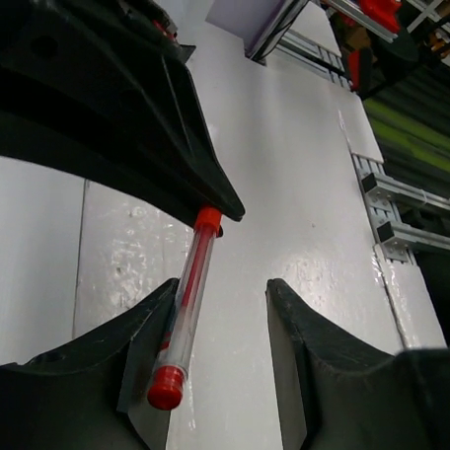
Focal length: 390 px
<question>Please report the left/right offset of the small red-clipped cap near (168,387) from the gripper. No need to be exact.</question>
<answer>My estimate is 1 centimeter left.</answer>
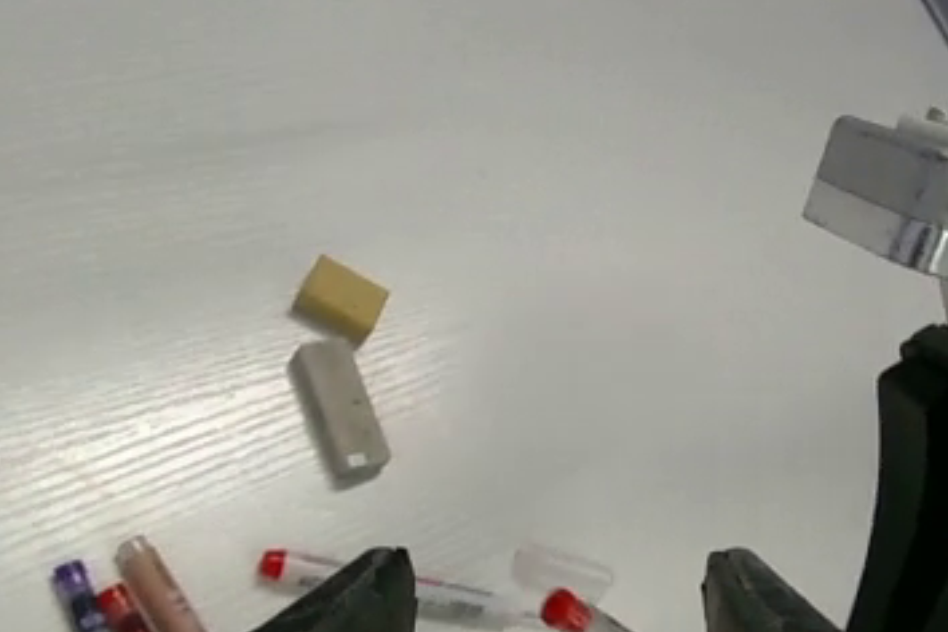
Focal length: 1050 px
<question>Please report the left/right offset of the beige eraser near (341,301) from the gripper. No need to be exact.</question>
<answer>My estimate is 10 centimeters left.</answer>
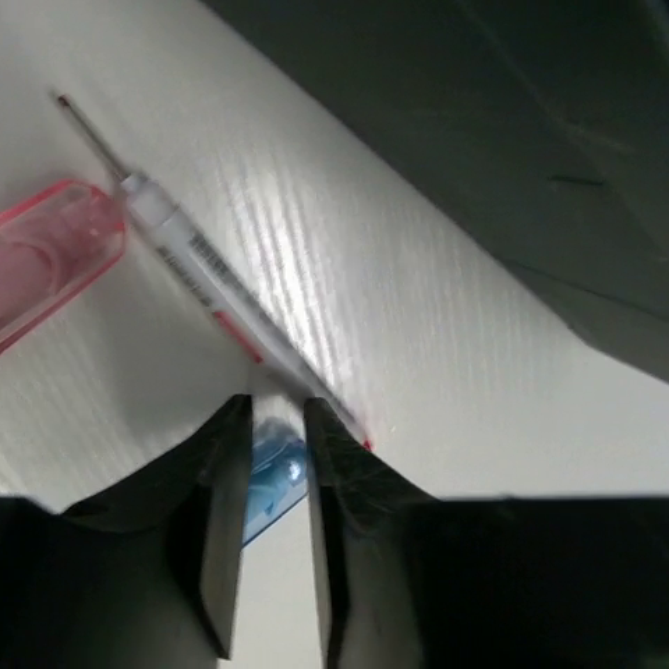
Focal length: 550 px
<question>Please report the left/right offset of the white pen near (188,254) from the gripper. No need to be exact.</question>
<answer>My estimate is 2 centimeters left.</answer>
